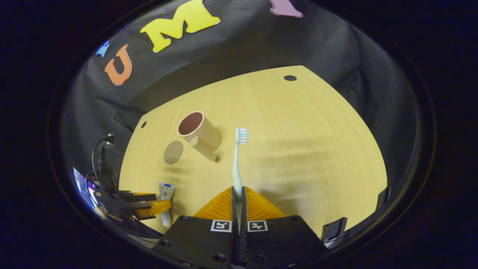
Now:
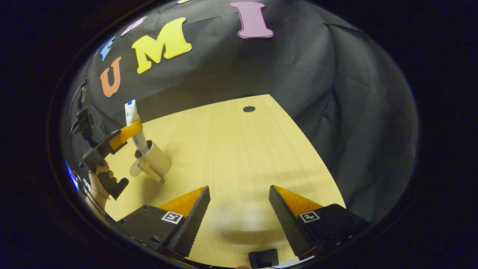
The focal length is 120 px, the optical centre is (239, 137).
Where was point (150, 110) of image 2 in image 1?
[176, 86]
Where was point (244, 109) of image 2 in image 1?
[285, 78]
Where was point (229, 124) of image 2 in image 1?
[277, 92]
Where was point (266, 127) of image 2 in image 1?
[314, 97]
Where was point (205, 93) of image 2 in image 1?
[240, 63]
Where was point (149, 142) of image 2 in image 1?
[197, 115]
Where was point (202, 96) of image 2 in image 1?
[237, 67]
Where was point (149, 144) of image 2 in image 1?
[198, 117]
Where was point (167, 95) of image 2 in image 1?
[195, 68]
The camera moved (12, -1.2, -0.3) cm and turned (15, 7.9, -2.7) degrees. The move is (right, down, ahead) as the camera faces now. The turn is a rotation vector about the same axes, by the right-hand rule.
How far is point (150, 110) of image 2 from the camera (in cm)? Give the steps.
Same point in image 1: (176, 86)
Lens distortion: too large to triangulate
Estimated depth: about 56.7 cm
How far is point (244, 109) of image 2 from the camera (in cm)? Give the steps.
Same point in image 1: (285, 78)
Lens distortion: too large to triangulate
Estimated depth: about 51.0 cm
